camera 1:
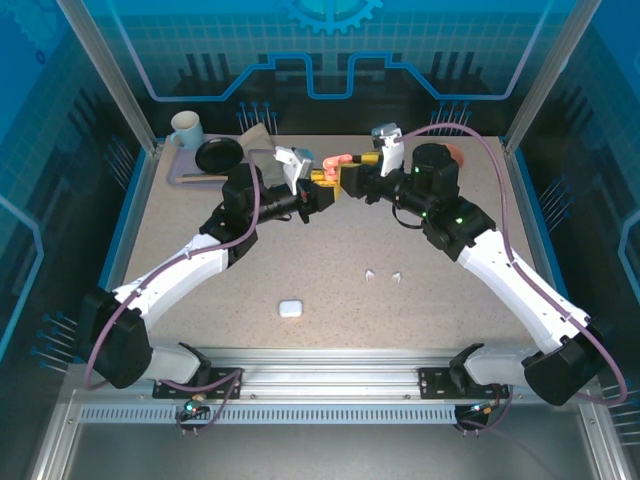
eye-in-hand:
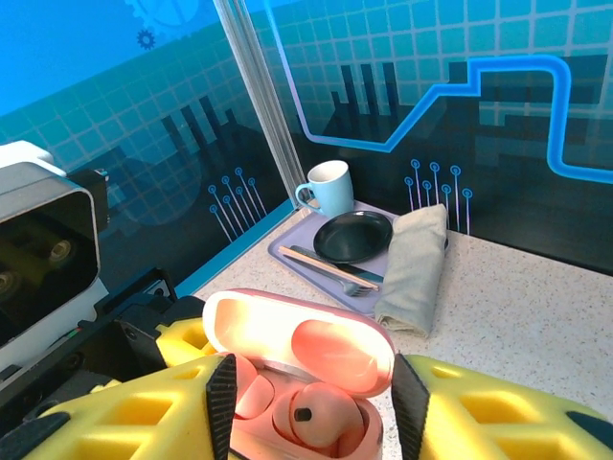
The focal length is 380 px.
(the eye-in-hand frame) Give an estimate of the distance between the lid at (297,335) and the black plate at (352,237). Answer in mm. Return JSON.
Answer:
{"value_mm": 622}
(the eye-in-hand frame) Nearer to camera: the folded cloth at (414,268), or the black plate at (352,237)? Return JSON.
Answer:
{"value": "folded cloth"}
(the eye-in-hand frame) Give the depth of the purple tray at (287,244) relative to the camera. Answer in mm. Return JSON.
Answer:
{"value_mm": 771}
